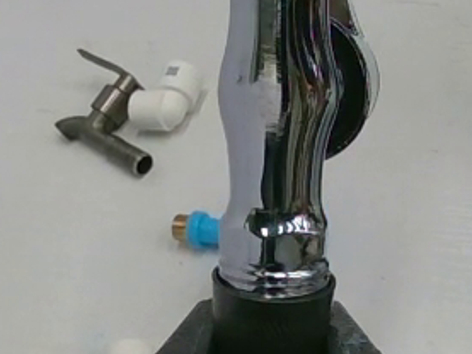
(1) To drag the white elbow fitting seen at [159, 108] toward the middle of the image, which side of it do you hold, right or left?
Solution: Right
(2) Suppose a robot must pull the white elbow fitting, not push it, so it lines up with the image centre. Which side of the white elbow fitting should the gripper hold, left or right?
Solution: Right
